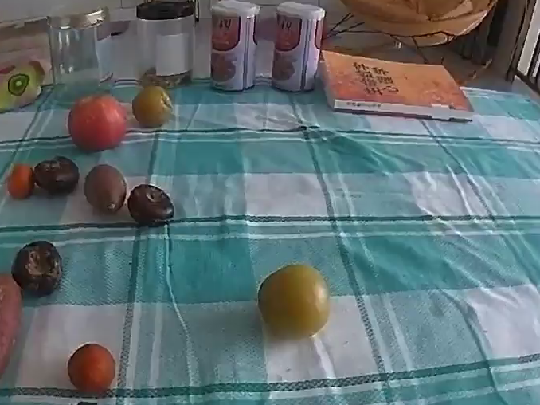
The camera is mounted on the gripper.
If I want to set a napkin beside the yellow round fruit @ (294, 300) on the side away from the dark lumpy fruit @ (37, 265), which side of the yellow round fruit @ (294, 300) is that in the image, left or right?
Right
Suppose the yellow round fruit @ (294, 300) and the red apple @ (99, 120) were shifted, keeping their distances from the camera, so it looked straight through both. Which would be at the back, the yellow round fruit @ (294, 300) or the red apple?
The red apple
Were the two exactly the same model, which would appear tinier in this gripper's view, the red apple or the yellow round fruit @ (294, 300)?
The red apple
Looking from the camera, should the label 'the yellow round fruit @ (294, 300) is on the right of the red apple' be rejected?
No
If the image were displayed upside down on a monitor, which of the dark lumpy fruit @ (37, 265) or the red apple would a viewer see further up the screen?
The dark lumpy fruit
If the camera had to face away from the dark lumpy fruit @ (37, 265), which way would it rotate, right or left?
Right
